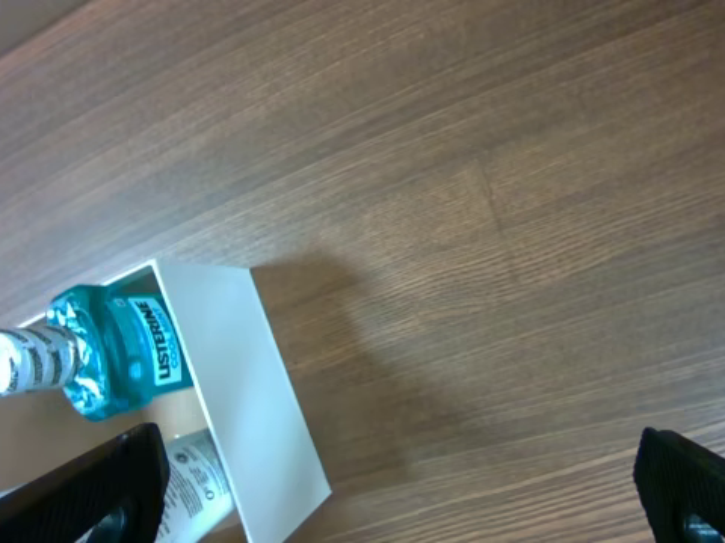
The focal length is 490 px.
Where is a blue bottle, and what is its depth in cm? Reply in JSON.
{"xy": [101, 353], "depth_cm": 25.9}
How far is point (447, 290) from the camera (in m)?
0.352
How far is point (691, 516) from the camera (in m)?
0.080
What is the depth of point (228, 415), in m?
0.290
